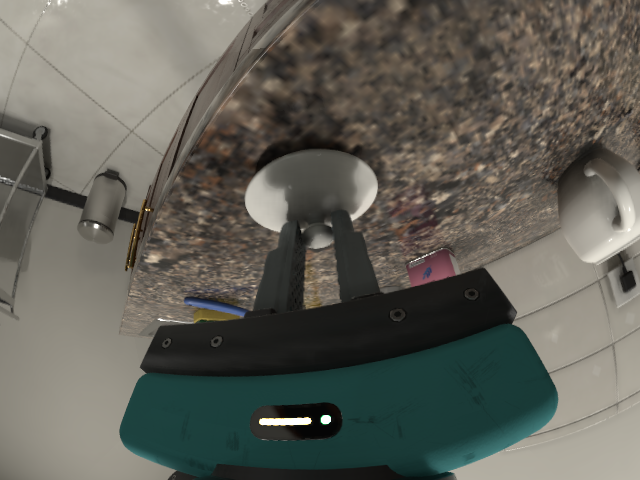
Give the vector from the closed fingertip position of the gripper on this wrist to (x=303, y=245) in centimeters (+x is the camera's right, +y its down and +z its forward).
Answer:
(-0.9, 1.0, -0.6)

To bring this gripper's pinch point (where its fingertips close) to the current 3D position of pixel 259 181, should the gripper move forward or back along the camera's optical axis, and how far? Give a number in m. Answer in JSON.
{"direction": "back", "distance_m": 0.022}

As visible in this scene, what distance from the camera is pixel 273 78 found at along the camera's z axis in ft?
0.318

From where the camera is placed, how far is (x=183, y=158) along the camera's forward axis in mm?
138

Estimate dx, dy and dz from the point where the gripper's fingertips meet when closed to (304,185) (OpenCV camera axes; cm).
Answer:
(-0.7, -2.3, -2.3)

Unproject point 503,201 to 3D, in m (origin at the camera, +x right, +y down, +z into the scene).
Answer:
(0.218, -0.046, 0.236)

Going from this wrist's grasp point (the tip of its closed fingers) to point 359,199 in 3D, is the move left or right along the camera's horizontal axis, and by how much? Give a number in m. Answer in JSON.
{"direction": "right", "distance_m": 0.026}

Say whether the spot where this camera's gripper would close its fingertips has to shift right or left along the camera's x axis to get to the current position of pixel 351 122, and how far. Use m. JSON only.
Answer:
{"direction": "right", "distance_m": 0.019}

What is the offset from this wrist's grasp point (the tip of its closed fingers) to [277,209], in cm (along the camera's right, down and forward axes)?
(-2.4, -1.2, -0.9)

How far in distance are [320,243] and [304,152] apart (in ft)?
0.174

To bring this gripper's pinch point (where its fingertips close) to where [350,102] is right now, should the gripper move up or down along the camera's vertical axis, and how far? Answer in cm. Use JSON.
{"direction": "up", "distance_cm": 6.5}

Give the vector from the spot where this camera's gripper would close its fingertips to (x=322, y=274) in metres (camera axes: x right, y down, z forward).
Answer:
(0.005, 0.057, 0.206)

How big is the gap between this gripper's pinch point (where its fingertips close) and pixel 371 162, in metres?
0.059

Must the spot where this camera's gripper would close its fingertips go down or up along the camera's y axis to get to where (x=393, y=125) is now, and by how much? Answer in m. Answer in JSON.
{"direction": "up", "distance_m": 0.062}

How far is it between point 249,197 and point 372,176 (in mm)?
74

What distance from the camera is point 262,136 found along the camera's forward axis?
0.128 metres

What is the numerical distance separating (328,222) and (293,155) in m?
0.055

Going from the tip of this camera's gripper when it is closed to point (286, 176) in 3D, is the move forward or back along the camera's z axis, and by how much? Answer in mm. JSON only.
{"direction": "back", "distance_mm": 26}

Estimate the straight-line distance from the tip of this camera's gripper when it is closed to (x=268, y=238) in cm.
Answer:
9.7

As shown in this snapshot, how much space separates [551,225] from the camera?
35.6cm
